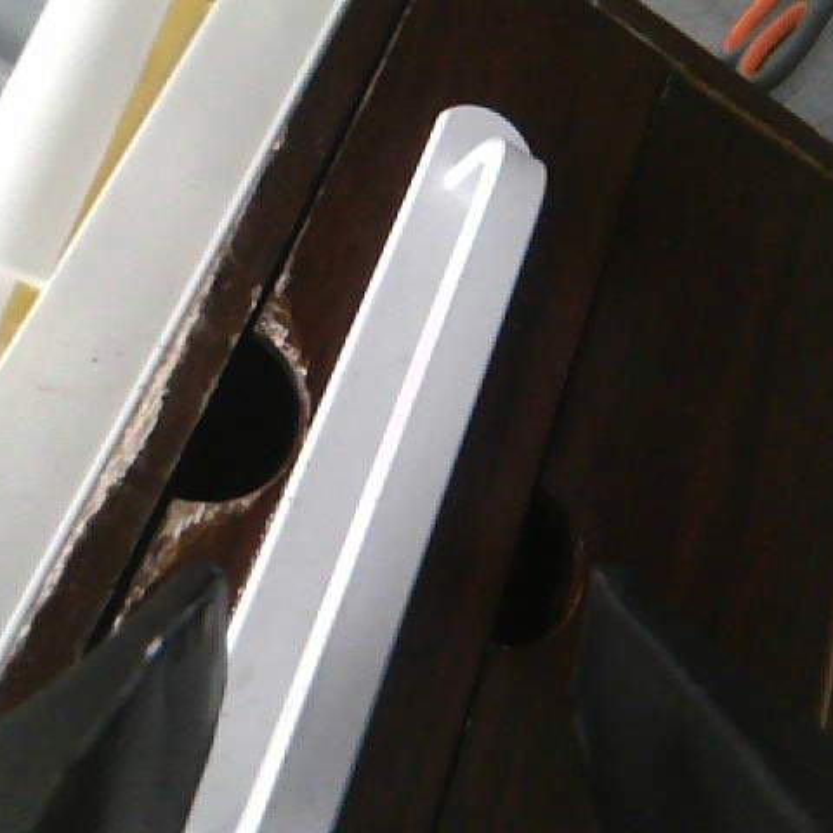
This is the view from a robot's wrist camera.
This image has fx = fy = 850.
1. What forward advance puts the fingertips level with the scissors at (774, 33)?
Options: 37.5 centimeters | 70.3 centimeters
37.5 centimeters
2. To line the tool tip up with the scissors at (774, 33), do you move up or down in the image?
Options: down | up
up
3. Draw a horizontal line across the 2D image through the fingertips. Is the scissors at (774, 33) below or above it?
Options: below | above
above
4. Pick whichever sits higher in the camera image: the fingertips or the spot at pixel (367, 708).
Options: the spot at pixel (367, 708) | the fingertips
the fingertips
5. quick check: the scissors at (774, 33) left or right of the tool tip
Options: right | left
right
